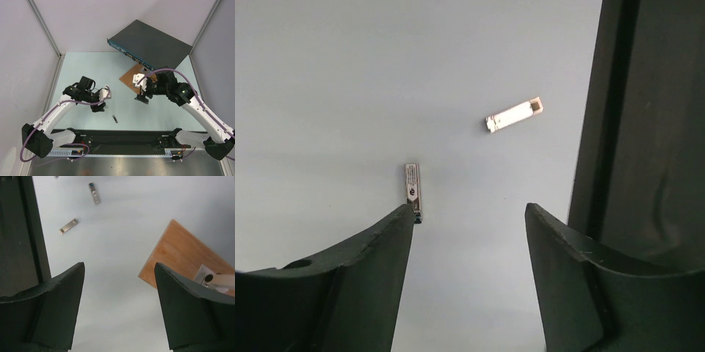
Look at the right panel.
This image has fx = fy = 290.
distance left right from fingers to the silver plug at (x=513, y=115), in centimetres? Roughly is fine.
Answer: right by 4 cm
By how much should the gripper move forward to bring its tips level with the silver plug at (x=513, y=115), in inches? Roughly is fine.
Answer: 6 in
